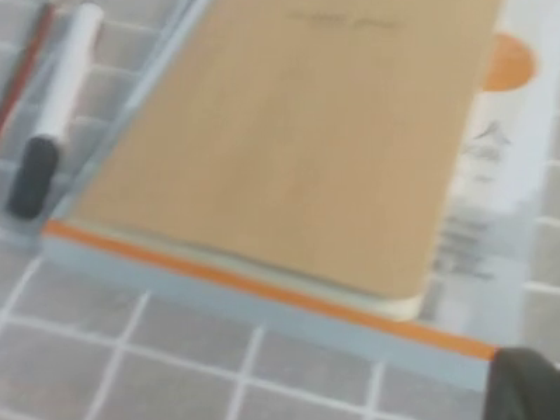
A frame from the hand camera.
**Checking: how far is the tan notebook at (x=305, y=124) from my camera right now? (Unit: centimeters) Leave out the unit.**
36.8

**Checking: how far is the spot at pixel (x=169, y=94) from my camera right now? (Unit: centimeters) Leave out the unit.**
38.1

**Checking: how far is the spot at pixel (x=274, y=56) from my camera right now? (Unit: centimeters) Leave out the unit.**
40.0

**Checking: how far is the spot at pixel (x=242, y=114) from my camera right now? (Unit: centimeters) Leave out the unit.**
37.1

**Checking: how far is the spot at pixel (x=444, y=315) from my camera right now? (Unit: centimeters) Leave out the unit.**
31.9

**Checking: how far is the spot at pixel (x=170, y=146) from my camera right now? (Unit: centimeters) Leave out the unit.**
35.7

